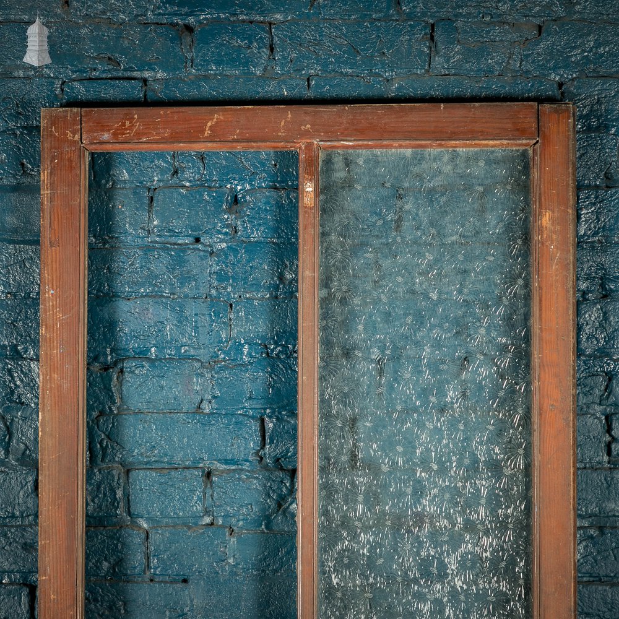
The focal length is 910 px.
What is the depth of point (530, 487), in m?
1.216
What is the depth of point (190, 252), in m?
1.263
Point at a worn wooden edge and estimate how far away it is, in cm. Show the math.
Location: (311, 121)
Edge pixels: (82, 124), (537, 118)
Span in pixels = sqrt((537 - 82)^2 + (124 - 118)^2) = 455 px
Physical span ≈ 62.0 cm
Distance = focal length * physical span / span in pixels = 910 * 62.0 / 455 = 124.0 cm
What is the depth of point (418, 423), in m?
1.230
